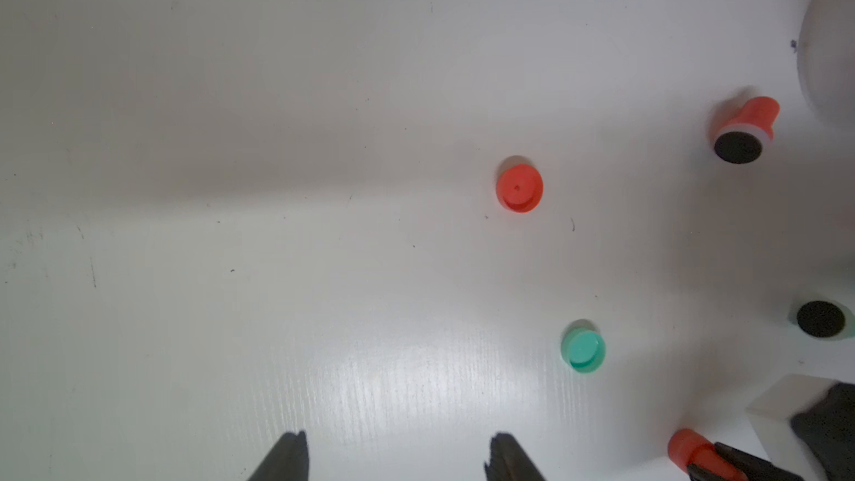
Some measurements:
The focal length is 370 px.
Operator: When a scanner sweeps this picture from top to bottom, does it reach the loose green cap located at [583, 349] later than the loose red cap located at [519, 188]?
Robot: yes
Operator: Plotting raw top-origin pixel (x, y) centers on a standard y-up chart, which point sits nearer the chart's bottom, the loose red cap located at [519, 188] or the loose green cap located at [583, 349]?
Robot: the loose red cap
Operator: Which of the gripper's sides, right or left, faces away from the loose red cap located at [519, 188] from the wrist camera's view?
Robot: left
